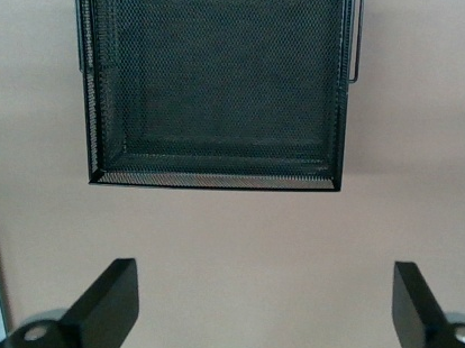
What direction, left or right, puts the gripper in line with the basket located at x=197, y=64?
Pretty sure it's left.

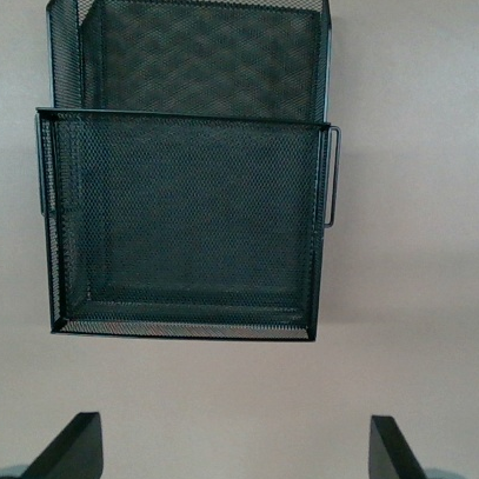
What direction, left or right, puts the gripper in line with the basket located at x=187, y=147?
Pretty sure it's left.

